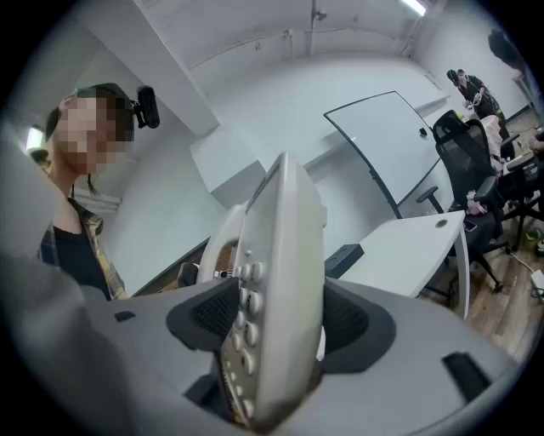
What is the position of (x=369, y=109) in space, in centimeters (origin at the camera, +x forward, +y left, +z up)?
(78.1, -84.0, 92.3)

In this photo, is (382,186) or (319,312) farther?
(382,186)

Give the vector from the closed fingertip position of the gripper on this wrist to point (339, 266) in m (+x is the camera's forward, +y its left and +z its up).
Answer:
(0.497, -0.352, -0.220)

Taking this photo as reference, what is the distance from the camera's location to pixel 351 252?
626 mm

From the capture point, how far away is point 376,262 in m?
0.488

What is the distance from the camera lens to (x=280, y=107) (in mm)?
1031

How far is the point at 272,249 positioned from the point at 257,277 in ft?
0.068

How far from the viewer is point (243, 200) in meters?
0.932

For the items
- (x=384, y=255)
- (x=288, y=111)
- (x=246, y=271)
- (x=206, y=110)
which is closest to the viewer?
(x=246, y=271)

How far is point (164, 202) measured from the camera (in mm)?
1089

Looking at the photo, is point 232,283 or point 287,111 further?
point 287,111

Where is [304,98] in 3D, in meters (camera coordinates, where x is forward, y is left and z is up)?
(1.024, -0.316, 1.177)

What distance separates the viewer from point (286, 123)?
1003 mm

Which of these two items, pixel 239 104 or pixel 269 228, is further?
pixel 239 104

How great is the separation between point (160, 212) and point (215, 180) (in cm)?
84.9

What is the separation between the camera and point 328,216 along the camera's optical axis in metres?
1.037

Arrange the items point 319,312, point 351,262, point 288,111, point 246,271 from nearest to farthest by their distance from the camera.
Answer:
point 319,312 < point 246,271 < point 351,262 < point 288,111

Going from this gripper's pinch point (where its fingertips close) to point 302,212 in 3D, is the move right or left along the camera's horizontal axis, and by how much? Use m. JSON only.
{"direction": "right", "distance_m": 0.028}

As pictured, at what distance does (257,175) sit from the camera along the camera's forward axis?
86.6cm

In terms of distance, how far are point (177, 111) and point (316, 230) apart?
1.087m

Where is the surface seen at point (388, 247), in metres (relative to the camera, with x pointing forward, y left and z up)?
(0.515, -0.586, -0.166)

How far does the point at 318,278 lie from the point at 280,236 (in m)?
0.040

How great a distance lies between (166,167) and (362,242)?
1.964m

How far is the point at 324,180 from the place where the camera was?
1064 millimetres

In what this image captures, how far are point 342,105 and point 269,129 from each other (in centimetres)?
81.6

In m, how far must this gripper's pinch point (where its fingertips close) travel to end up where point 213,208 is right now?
1.043

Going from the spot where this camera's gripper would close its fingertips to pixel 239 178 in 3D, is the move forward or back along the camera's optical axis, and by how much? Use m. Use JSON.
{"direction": "forward", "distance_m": 0.722}
